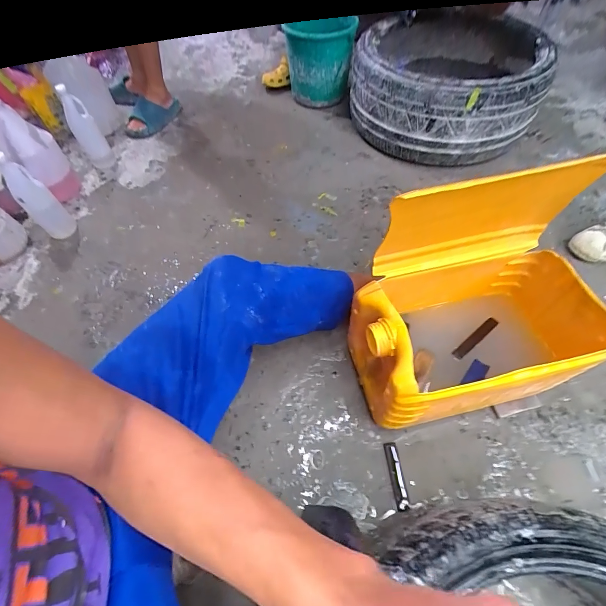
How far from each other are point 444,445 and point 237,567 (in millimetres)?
596

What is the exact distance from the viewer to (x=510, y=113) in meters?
0.98

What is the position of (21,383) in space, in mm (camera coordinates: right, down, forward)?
(-176, 51, 209)

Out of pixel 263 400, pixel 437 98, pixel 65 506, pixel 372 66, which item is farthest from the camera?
pixel 372 66

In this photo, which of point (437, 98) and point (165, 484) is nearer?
point (165, 484)

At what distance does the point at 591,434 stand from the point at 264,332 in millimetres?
697

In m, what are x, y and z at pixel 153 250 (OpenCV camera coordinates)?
(-0.453, -0.158, 1.010)

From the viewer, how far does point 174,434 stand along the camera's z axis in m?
0.28

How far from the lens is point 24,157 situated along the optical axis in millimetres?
1024

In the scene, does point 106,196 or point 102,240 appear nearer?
point 102,240

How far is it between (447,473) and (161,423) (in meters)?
0.60

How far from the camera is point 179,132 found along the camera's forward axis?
51.37 inches

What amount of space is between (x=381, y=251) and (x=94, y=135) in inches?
43.92

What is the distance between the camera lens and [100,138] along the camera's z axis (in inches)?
46.76

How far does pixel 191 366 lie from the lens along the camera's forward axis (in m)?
0.47

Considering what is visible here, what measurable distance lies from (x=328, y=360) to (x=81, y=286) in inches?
27.99

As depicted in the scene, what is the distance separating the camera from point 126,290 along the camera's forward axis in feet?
3.02

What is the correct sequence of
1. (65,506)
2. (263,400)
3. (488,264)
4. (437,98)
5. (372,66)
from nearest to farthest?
(65,506), (488,264), (263,400), (437,98), (372,66)

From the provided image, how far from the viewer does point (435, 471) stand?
0.67m

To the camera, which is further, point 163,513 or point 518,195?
point 518,195

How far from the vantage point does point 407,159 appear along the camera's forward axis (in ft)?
3.90

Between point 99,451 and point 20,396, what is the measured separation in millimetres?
71

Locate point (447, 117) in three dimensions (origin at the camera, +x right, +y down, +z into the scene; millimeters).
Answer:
(427, -546, 984)
